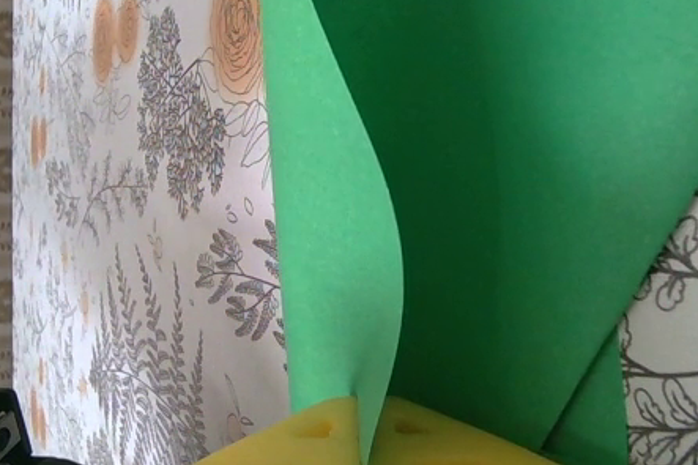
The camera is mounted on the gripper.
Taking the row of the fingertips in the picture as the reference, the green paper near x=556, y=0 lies above it.
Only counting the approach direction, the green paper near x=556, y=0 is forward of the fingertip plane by 0.2 in.
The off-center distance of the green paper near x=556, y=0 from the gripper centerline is 0.9 in right.
